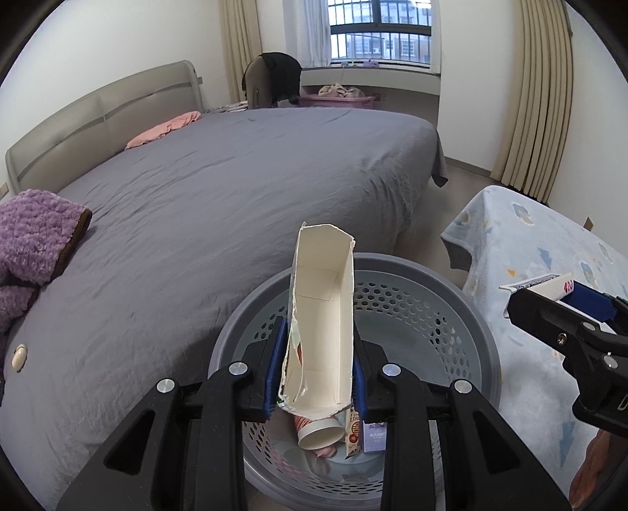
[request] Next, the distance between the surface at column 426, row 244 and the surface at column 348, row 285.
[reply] About 101.1 centimeters
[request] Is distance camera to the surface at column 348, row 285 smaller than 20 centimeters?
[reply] Yes
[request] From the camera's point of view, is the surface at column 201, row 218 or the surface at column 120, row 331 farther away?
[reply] The surface at column 201, row 218
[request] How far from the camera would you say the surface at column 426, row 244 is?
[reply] About 98.5 centimeters
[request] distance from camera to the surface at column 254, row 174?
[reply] About 44.5 centimeters
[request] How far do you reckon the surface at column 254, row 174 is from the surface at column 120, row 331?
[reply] About 36.2 centimeters
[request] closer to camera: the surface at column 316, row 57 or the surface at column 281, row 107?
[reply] The surface at column 281, row 107
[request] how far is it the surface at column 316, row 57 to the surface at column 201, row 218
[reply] About 267.3 centimeters
